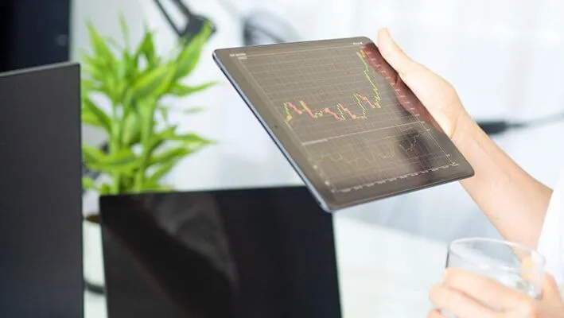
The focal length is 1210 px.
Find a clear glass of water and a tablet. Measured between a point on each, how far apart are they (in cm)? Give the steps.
Clear glass of water: at (499, 263), depth ~ 100.6 cm
Tablet: at (342, 120), depth ~ 113.7 cm
Offset across the image ~ 17.5 cm
Depth offset = 113.7 - 100.6 = 13.1 cm
Straight-line distance = sqrt(offset across the image**2 + depth offset**2) = sqrt(17.5**2 + 13.1**2) = 21.9 cm
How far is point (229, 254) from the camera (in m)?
1.373
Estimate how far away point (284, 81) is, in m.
1.129
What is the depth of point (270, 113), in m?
1.085
